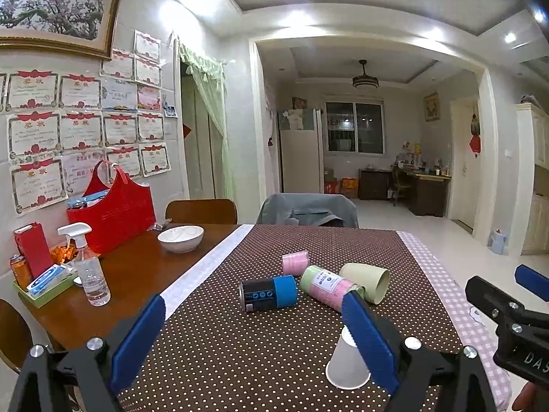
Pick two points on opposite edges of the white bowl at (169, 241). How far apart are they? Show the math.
Actual size ≈ 15.0 cm
Edges: (160, 243), (203, 235)
Size in pixels = sqrt((203 - 160)^2 + (243 - 235)^2) = 44 px
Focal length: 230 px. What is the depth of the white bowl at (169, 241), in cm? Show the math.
Distance from the camera = focal length * actual size / size in pixels = 230 * 15.0 / 44 = 78.4 cm
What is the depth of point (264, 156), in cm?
250.8
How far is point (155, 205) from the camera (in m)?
1.43
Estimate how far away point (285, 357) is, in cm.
34.1
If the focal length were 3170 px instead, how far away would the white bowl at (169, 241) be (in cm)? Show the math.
Distance from the camera = focal length * actual size / size in pixels = 3170 * 15.0 / 44 = 1080.7 cm
